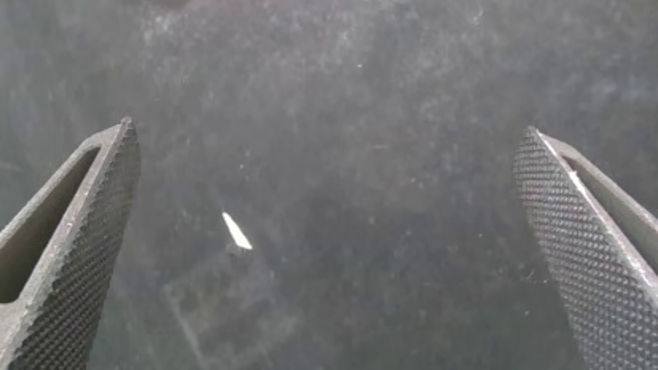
is point [387, 122] more distant from the lens than point [40, 228]
=> yes
is point [625, 342] more distant from the lens than point [308, 227]
=> no
what is distance of point [230, 311] to the camera
=> The depth is 9.2 inches.
Give an estimate of the distance between point [40, 228] and point [485, 102].
=> ~7.7 inches
Give me the depth of point [314, 251].
=> It's roughly 9.2 inches from the lens.
